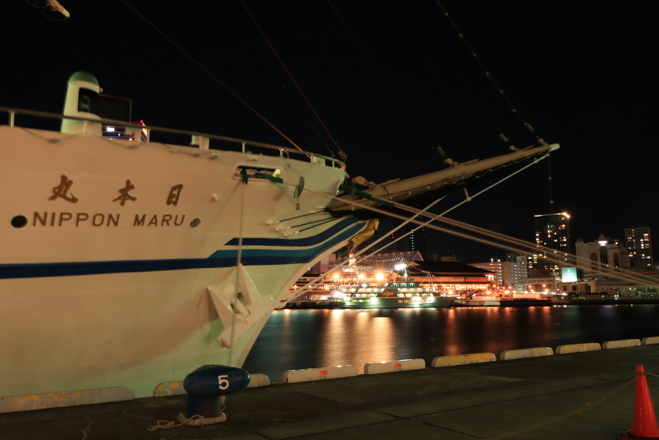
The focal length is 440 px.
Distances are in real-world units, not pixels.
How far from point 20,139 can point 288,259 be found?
5.51 meters

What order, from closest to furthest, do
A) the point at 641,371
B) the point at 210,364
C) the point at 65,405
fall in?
the point at 641,371, the point at 65,405, the point at 210,364

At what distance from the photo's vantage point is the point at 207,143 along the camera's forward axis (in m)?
7.68

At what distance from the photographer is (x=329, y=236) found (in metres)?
11.1

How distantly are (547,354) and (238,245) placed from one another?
9.53 meters

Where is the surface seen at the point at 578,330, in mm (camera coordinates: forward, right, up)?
(46406, 26470, -11680)

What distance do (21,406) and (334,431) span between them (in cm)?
401

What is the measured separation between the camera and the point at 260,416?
5.57 m

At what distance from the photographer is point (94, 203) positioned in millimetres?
6699

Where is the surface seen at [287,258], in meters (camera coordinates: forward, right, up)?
(9.89, -0.95, -0.86)

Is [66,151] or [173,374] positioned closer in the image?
[66,151]

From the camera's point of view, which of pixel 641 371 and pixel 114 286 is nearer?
pixel 641 371

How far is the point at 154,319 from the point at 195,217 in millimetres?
1946

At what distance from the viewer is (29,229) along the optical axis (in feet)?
20.7

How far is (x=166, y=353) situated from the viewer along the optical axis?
8258 millimetres

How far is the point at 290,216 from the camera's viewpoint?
30.8ft

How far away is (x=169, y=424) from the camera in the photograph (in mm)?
4902

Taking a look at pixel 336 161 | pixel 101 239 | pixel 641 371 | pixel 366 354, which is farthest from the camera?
pixel 366 354

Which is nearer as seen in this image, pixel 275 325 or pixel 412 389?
pixel 412 389

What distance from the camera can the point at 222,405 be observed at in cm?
573

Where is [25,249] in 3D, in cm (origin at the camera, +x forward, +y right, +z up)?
(632, -440, -42)

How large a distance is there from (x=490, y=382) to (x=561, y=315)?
7257 centimetres

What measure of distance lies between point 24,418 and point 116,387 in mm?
1217
